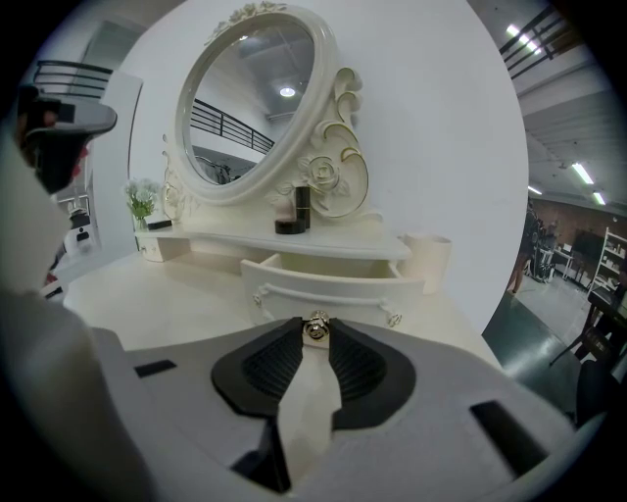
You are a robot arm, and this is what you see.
Q1. How far is the drawer @ <327, 285> from me, looking through this camera? [centimetres] Format: JSON
A1. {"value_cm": 11.7}

Q2. Less than 40 centimetres from the camera: is that where the point at <354, 234> is? Format: JSON
A2. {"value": true}

Q3. Estimate how far from the lens the small round brass-coloured knob @ <316, 326> is. [centimetres] Format: JSON
A3. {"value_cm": 10.2}

Q4. The point at <294, 130> or the point at <359, 342>: which one is nearer the camera? Format: JSON
A4. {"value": "point at <359, 342>"}

Q5. What's the camera depth reading for the point at <214, 207>? [centimetres] Format: JSON
A5. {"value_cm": 34.5}

Q6. The point at <391, 274> — depth? [centimetres] Format: JSON
A6. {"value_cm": 16.2}

